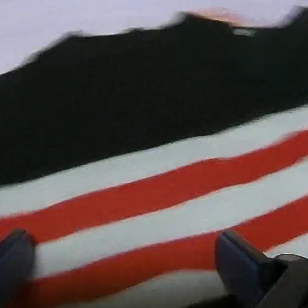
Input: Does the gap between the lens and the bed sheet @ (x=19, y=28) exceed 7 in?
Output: yep
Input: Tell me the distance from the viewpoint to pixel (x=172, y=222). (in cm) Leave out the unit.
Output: 17.0
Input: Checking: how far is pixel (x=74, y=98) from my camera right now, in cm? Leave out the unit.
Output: 24.3
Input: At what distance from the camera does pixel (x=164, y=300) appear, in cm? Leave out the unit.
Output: 14.3
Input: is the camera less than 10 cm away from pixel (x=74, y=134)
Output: nope
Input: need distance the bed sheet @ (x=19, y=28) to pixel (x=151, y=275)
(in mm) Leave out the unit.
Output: 246
